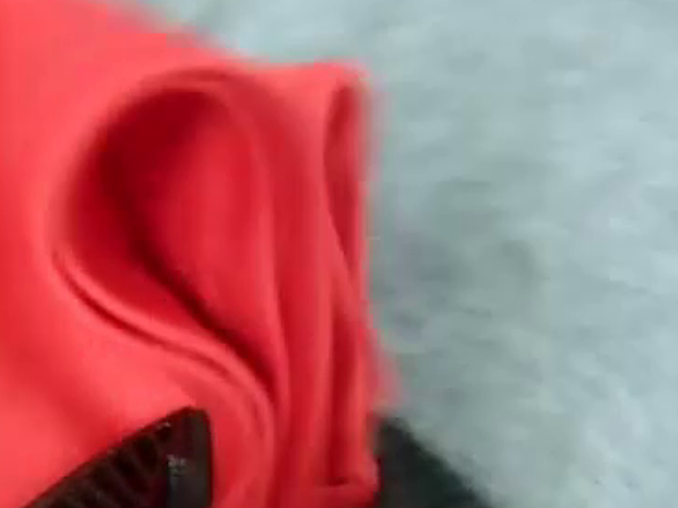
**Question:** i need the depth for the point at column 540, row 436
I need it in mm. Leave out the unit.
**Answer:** 161

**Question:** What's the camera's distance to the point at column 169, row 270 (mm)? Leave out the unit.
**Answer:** 124

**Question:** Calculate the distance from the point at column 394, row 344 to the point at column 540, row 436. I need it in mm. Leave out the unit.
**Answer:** 36

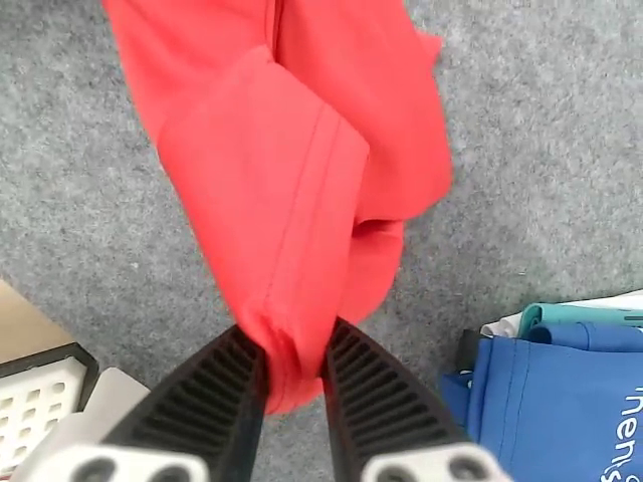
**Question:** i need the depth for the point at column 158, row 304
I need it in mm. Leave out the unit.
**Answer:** 215

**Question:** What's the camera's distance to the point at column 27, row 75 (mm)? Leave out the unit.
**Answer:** 190

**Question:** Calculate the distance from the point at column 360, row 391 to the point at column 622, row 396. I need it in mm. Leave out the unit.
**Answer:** 182

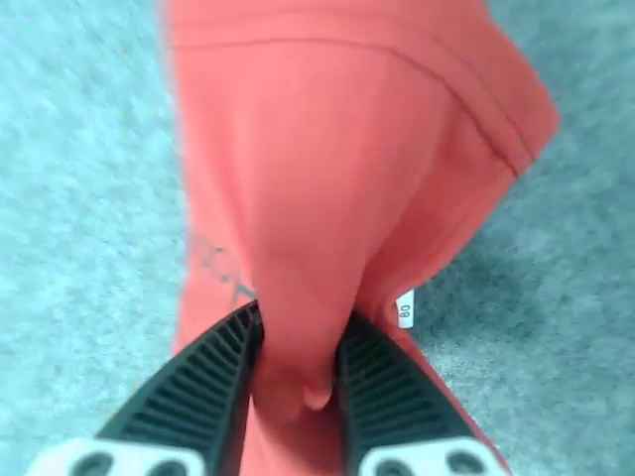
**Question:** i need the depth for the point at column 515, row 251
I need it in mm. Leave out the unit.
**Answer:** 158

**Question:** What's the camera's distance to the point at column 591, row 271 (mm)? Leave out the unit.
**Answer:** 153

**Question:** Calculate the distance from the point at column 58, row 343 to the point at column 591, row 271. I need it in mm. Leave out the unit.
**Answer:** 229

